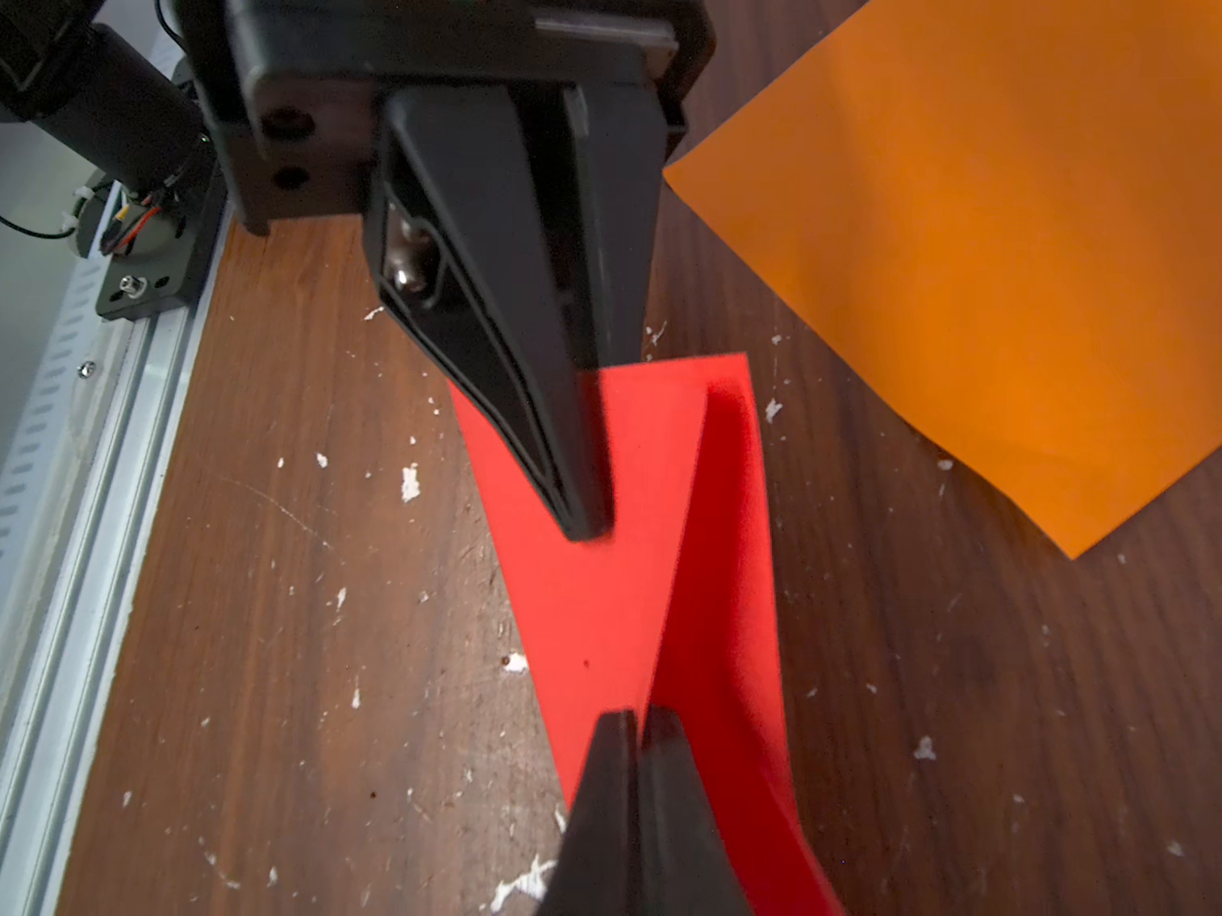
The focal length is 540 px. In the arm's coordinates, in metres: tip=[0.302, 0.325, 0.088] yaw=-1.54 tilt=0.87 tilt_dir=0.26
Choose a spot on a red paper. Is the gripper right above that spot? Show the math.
Red paper: at (646, 618)
Spot straight below the gripper: (680, 712)
Gap right in the picture ≈ 0.007 m, after correcting for the viewing angle (in raw pixels, the point is left of the landing spot)
Gap up in the picture ≈ 0.020 m
Picture right, in the arm's axes = (cos(yaw), sin(yaw)) = (cos(-1.54), sin(-1.54)) = (0.031, -1.000)
Picture up, in the arm's axes = (-sin(yaw), cos(yaw)) = (1.000, 0.031)
Move = gap right × picture right + gap up × picture up = 0.007 × (0.031, -1.000) + 0.020 × (1.000, 0.031) = (0.020, -0.006) m
Goal = tip + move = (0.302, 0.325) + (0.020, -0.006) = (0.322, 0.319) m
Length of the move = √(0.020² + (-0.006)²) = 0.021 m
Lined up (within 0.02 m)? 0.021 ≥ 0.02, so no
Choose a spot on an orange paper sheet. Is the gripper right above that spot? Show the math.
Orange paper sheet: at (1038, 188)
Spot straight below the gripper: (680, 712)
Gap right in the picture ≈ 0.127 m
Gap up in the picture ≈ 0.153 m
Picture right, in the arm's axes = (cos(yaw), sin(yaw)) = (cos(-1.54), sin(-1.54)) = (0.031, -1.000)
Picture up, in the arm's axes = (-sin(yaw), cos(yaw)) = (1.000, 0.031)
Move = gap right × picture right + gap up × picture up = 0.127 × (0.031, -1.000) + 0.153 × (1.000, 0.031) = (0.157, -0.122) m
Goal = tip + move = (0.302, 0.325) + (0.157, -0.122) = (0.459, 0.203) m
Length of the move = √(0.157² + (-0.122)²) = 0.199 m
Lined up (within 0.02 m)? 0.199 ≥ 0.02, so no
